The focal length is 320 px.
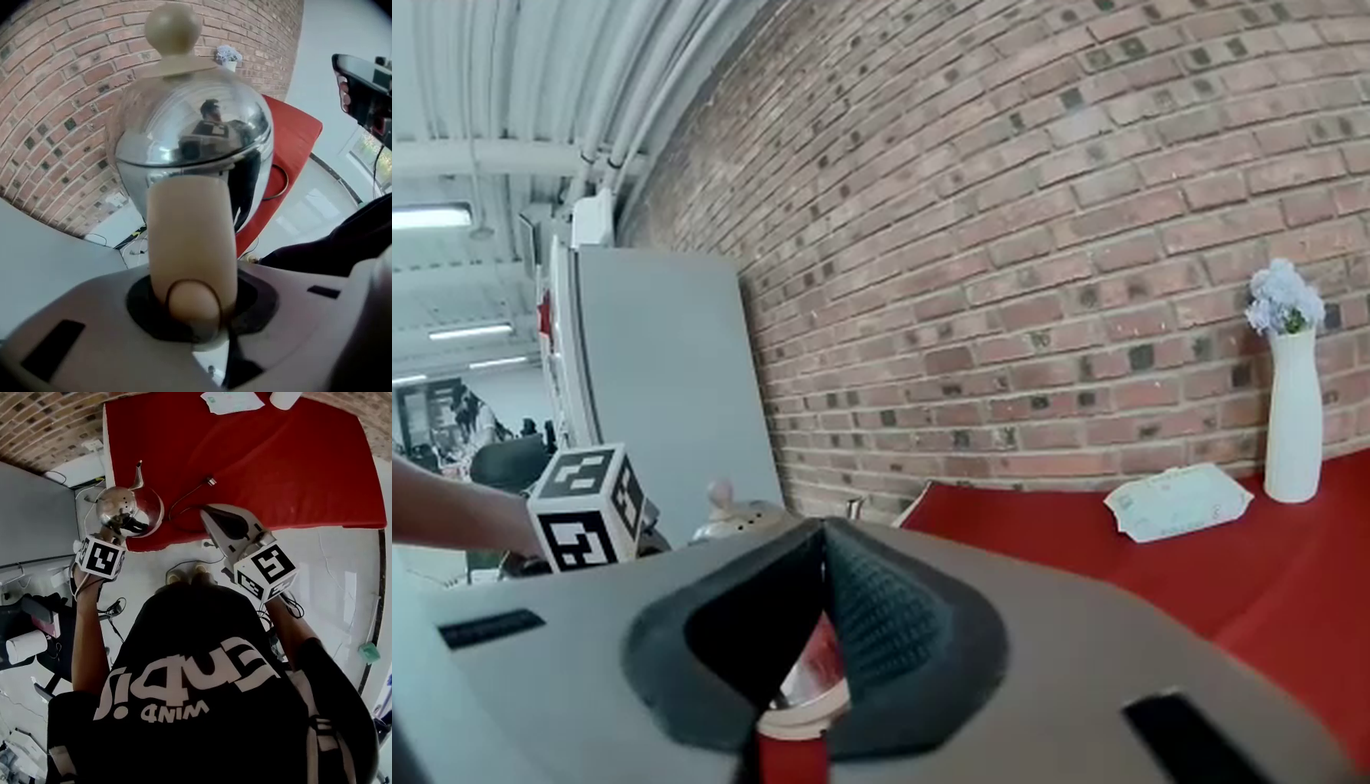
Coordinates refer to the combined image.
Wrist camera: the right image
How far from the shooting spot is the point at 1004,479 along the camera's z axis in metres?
0.656

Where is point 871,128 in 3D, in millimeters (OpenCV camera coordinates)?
(2, -631, 626)

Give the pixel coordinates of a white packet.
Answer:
(1181,504)

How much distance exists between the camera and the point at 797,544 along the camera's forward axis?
0.089 meters

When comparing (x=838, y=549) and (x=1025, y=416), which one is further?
(x=1025, y=416)

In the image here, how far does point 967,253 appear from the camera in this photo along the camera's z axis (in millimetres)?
596

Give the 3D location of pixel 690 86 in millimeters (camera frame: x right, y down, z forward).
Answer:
(-854, -1483, 951)

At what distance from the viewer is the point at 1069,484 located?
1.907 feet

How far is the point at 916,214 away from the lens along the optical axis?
630 mm

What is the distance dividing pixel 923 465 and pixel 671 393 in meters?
0.672

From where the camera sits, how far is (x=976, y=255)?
1.932 ft

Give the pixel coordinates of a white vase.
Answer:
(1288, 409)

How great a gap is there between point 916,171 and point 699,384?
78.0 cm

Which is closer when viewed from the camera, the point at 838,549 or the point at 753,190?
the point at 838,549

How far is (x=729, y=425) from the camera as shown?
86.2cm

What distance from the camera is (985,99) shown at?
48.5cm

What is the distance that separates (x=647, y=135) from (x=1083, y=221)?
6.910 ft

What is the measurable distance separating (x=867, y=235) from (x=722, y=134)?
90.4 cm
